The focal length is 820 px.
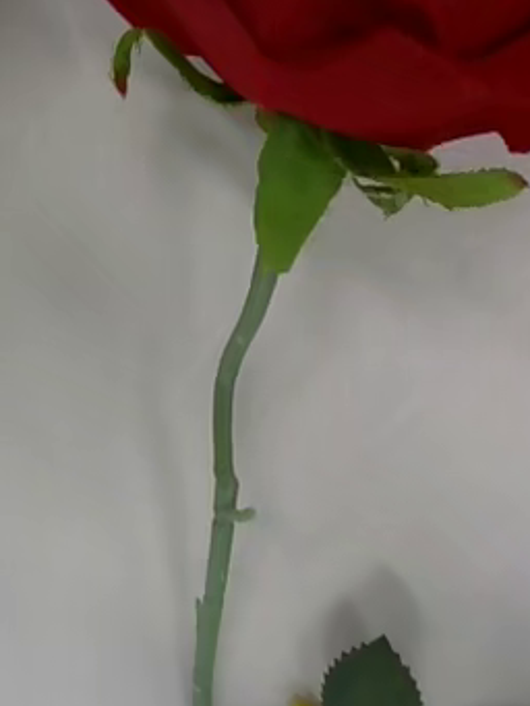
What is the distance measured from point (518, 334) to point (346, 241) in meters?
0.04

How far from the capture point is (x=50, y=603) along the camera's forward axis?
0.24m

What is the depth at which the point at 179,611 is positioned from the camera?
0.23m

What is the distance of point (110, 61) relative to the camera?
176mm

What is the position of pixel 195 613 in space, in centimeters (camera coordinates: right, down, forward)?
(-1.9, 7.2, 22.8)

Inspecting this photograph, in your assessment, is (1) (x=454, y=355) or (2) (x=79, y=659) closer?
(1) (x=454, y=355)

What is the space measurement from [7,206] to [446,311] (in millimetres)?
107

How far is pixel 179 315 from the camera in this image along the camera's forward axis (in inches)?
7.72

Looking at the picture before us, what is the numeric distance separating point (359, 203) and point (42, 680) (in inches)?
6.84

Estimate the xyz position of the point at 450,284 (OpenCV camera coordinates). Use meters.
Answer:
(0.041, -0.015, 0.182)

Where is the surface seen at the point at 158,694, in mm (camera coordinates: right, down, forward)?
(-31, 100, 242)

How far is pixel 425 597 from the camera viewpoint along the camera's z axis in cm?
21.3

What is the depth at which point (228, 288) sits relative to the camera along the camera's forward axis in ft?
0.63

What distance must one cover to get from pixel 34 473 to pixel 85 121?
0.317 feet

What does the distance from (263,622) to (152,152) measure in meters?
0.13

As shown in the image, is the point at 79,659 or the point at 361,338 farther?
the point at 79,659

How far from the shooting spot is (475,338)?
0.607 ft

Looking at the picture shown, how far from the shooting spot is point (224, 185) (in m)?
0.18

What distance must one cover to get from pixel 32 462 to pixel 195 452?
4.7 cm

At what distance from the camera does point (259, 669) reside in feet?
0.76
